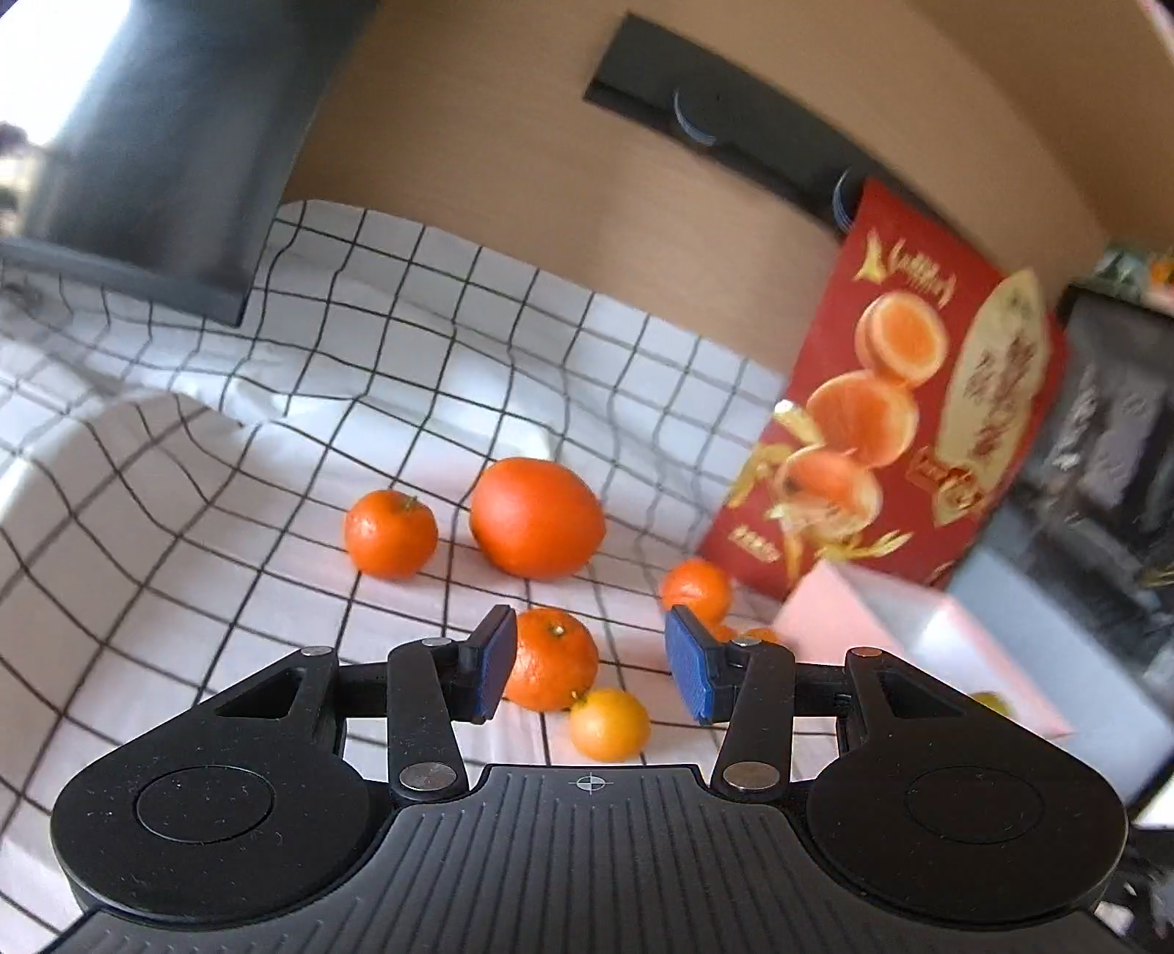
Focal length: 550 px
Q: If the camera pans right, does the shallow pink cardboard box at [841, 607] leave the frame later or earlier than whatever is at the centre right now?
A: later
Q: If the camera panned right, would the shallow pink cardboard box at [841, 607]'s distance from the centre of the view grow?
A: no
